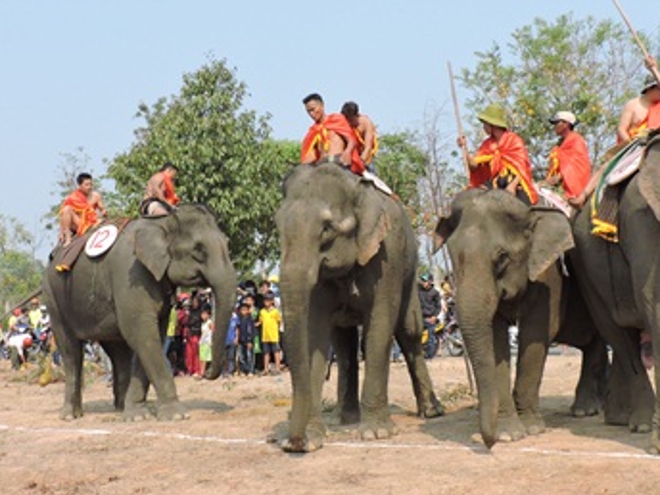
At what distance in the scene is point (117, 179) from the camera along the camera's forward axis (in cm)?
3476

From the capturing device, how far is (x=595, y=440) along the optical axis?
36.6 feet

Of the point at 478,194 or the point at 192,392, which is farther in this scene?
the point at 192,392

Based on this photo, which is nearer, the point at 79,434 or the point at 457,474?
the point at 457,474

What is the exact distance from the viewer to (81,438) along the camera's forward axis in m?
14.1

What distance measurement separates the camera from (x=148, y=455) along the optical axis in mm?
12352

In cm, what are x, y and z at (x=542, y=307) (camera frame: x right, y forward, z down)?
(190, 1168, 54)

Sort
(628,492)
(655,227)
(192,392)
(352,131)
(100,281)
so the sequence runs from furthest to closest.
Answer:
(192,392), (100,281), (352,131), (655,227), (628,492)

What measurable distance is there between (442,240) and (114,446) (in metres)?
4.03

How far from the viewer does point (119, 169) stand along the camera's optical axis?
3491 cm

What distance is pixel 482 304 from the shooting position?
1097 centimetres

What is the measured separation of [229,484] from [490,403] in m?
2.23

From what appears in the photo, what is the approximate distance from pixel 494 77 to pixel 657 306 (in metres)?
37.2

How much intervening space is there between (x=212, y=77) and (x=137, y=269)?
19567 millimetres

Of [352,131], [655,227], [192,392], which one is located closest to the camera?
[655,227]

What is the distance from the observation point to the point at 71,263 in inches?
663

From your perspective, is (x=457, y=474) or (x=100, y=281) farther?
(x=100, y=281)

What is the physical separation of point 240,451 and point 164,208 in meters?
4.57

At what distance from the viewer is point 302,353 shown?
37.0 ft

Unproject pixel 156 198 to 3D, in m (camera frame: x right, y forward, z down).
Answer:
(-2.13, 15.85, -0.60)

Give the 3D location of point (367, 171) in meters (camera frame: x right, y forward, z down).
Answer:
(0.38, 13.10, -0.77)

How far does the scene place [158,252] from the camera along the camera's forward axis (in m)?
15.3

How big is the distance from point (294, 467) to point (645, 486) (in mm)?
3225
